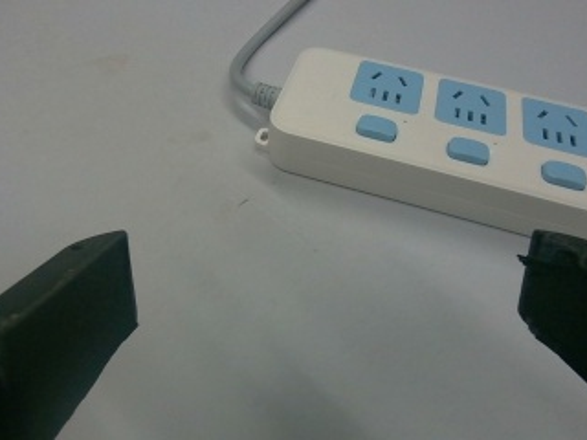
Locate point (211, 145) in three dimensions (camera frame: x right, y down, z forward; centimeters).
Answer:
(-4.4, -4.0, 21.4)

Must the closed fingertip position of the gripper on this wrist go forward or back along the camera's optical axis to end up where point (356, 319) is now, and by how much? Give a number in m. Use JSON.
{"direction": "forward", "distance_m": 0.052}

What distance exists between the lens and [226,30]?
27.4 centimetres

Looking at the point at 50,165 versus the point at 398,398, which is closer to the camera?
the point at 398,398

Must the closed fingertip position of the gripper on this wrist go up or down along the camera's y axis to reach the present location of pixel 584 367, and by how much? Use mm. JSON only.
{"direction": "down", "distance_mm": 22}

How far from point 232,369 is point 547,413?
0.390 feet

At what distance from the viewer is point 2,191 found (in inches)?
7.51

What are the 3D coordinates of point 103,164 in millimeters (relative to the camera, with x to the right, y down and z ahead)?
(-97, -29, 203)

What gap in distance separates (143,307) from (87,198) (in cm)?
6.6

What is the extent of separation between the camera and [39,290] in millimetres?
64

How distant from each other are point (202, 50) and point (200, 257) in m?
0.154

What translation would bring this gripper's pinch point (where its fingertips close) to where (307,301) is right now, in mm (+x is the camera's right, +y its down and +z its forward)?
(-2, 28, 56)

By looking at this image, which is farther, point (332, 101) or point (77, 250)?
point (332, 101)

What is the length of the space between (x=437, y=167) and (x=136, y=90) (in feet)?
0.577

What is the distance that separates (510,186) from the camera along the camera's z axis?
0.172 metres

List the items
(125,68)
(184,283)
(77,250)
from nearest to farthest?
1. (77,250)
2. (184,283)
3. (125,68)

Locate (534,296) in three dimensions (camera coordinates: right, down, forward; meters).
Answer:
(0.052, 0.016, 0.086)

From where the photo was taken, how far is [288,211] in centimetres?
19.3

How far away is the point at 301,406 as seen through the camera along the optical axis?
0.145 meters

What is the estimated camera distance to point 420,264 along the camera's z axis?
0.181 metres

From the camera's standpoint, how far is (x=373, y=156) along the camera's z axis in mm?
178

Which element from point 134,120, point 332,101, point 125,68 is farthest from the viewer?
point 125,68

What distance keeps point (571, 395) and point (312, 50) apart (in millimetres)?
197

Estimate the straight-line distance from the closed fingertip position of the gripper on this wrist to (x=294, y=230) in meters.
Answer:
0.075

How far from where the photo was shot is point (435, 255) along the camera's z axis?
0.183 m

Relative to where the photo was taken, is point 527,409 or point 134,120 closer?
point 527,409

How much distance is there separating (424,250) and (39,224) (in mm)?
178
